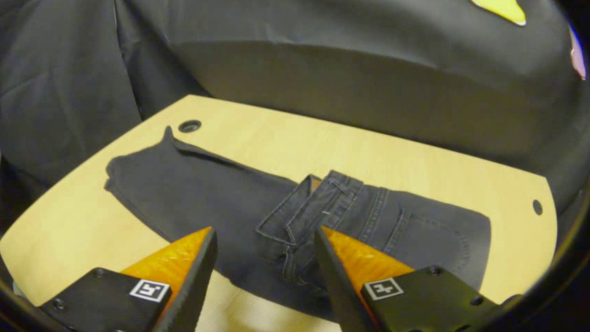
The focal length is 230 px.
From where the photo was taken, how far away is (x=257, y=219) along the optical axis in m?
0.263

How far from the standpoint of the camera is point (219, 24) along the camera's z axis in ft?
1.196

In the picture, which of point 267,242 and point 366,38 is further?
point 366,38

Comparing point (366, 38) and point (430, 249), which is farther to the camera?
point (366, 38)

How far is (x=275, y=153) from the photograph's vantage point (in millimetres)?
398

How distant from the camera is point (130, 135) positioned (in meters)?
0.409

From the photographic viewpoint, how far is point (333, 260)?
11.0 cm

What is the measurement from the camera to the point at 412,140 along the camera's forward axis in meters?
0.449

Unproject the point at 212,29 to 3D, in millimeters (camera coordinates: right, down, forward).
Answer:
(-175, -343, 377)

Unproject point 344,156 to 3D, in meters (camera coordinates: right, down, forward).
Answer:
(0.092, -0.019, 0.403)

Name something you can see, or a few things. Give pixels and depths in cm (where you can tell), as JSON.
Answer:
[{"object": "tabletop", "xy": [62, 233]}, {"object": "dark jeans", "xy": [208, 198], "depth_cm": 28.3}]

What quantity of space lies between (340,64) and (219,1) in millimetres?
306

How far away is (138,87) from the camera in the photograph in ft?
1.742

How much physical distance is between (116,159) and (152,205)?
0.518ft

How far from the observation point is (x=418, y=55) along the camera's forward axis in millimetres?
306

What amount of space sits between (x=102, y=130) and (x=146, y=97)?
23.9cm

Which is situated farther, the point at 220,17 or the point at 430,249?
the point at 220,17

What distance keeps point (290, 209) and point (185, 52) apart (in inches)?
19.61
